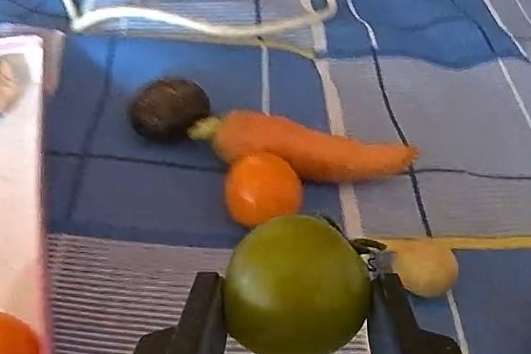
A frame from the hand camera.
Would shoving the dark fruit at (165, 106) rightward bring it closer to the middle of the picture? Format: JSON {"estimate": "yes"}
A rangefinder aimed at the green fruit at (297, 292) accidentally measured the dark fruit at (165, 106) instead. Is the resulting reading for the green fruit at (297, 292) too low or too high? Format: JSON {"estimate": "too high"}
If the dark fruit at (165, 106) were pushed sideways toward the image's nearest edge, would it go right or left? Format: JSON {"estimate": "left"}
